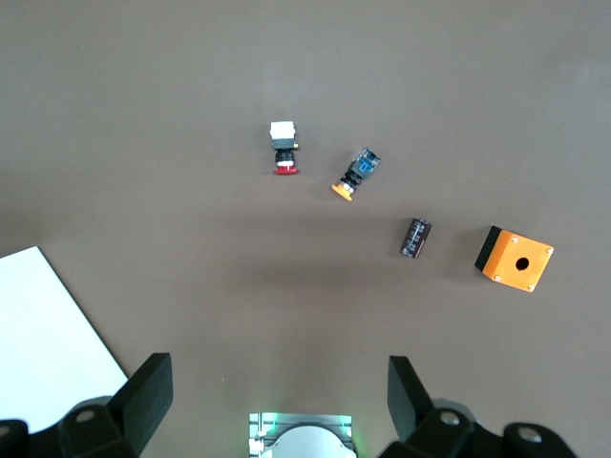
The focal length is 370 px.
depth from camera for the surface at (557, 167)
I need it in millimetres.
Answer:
Estimated at 588 millimetres.
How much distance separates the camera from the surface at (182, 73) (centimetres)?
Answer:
The surface at (182, 73) sits about 55.7 centimetres away.
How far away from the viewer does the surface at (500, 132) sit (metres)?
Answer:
That's 0.575 metres.
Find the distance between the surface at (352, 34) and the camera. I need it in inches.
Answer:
21.4 inches.
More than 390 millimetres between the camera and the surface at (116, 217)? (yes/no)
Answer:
Yes
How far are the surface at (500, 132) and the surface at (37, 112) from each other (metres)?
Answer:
Estimated: 0.726 metres.
